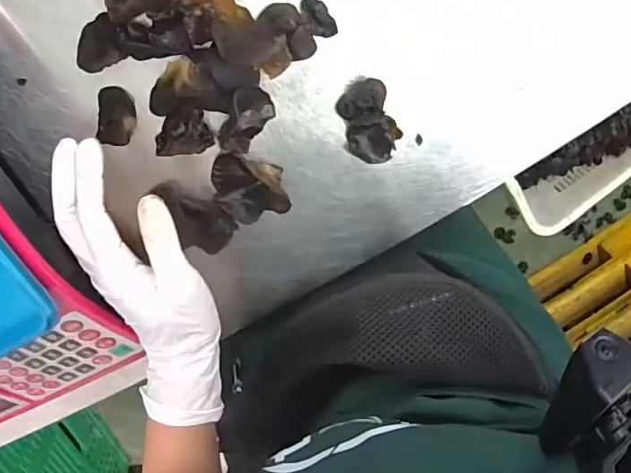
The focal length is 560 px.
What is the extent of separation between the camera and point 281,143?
36.1 cm

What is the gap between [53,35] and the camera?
305 millimetres

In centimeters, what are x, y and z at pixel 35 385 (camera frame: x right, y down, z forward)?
(-20.9, 11.5, 37.0)

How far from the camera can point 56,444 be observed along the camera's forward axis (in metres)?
1.248

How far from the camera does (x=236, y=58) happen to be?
1.015 ft

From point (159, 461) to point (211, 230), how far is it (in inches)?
6.40

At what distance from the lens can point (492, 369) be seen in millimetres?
355

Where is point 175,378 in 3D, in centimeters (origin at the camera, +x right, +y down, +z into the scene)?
(-8.6, 8.9, 32.9)

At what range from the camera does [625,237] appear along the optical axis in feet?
4.417

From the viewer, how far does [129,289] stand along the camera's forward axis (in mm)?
308

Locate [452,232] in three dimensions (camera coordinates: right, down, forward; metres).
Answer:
(0.132, -0.003, 0.522)

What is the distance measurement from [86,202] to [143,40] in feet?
0.342

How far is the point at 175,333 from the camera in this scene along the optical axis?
0.313 meters

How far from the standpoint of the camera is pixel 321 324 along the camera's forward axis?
0.369 m
